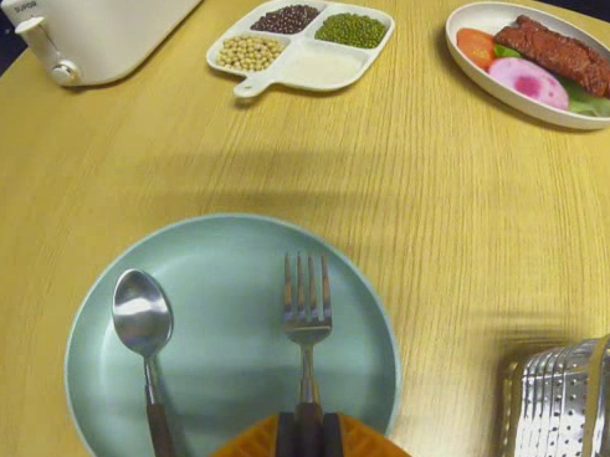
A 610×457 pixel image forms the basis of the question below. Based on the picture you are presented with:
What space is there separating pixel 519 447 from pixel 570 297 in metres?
0.119

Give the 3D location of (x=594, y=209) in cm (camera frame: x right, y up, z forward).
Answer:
(21.9, 2.2, 25.4)

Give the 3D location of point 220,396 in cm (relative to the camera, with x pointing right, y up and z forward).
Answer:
(-5.0, -11.1, 21.5)

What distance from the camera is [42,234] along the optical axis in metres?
0.292

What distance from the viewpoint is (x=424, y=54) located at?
1.156 feet

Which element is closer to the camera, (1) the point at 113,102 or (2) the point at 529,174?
(2) the point at 529,174

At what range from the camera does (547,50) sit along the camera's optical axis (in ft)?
0.997

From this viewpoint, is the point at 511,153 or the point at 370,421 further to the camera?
the point at 511,153

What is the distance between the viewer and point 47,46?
0.312 m

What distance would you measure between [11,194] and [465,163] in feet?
1.335

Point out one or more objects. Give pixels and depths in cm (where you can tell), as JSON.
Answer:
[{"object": "divided white dish", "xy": [300, 45], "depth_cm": 35.0}, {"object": "wooden table", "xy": [503, 209], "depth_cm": 26.2}, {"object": "fork", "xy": [308, 302]}, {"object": "pale green plate", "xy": [230, 358], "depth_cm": 22.6}]

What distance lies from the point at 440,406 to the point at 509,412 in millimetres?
43

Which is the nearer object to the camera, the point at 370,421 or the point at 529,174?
the point at 370,421

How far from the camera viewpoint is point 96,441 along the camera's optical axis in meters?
0.187

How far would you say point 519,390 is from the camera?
18.6cm

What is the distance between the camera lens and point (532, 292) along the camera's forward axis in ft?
0.757

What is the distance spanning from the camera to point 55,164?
333mm

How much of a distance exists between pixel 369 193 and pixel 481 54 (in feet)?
0.711
